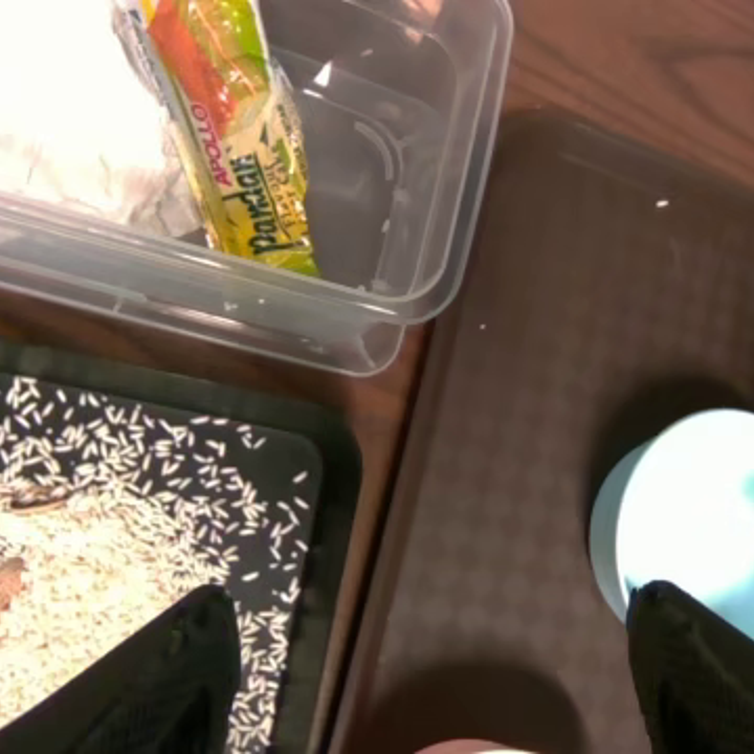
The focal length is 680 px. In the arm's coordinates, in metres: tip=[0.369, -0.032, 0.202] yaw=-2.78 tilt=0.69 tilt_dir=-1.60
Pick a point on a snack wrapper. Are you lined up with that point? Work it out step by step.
Snack wrapper: pixel (197, 45)
Where the gripper would land if lowered vertically: (282, 536)
Error right in the picture ≈ -0.045 m
Error up in the picture ≈ 0.186 m
Picture right, in the arm's axes = (cos(yaw), sin(yaw)) = (cos(-2.78), sin(-2.78)) = (-0.935, -0.354)
Picture up, in the arm's axes = (-sin(yaw), cos(yaw)) = (0.354, -0.935)
Move = error right × picture right + error up × picture up = -0.045 × (-0.935, -0.354) + 0.186 × (0.354, -0.935) = (0.108, -0.158) m
Target = tip + move = (0.369, -0.032) + (0.108, -0.158) = (0.477, -0.190) m
Distance to move = √(0.108² + (-0.158)²) = 0.191 m
Lined up (within 0.02 m)? 0.191 ≥ 0.02, so no
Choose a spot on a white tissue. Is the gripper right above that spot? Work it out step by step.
White tissue: pixel (42, 118)
Where the gripper would land if lowered vertically: (282, 536)
Error right in the picture ≈ -0.105 m
Error up in the picture ≈ 0.167 m
Picture right, in the arm's axes = (cos(yaw), sin(yaw)) = (cos(-2.78), sin(-2.78)) = (-0.935, -0.354)
Picture up, in the arm's axes = (-sin(yaw), cos(yaw)) = (0.354, -0.935)
Move = error right × picture right + error up × picture up = -0.105 × (-0.935, -0.354) + 0.167 × (0.354, -0.935) = (0.157, -0.119) m
Target = tip + move = (0.369, -0.032) + (0.157, -0.119) = (0.526, -0.151) m
Distance to move = √(0.157² + (-0.119)²) = 0.197 m
Lined up (within 0.02 m)? 0.197 ≥ 0.02, so no
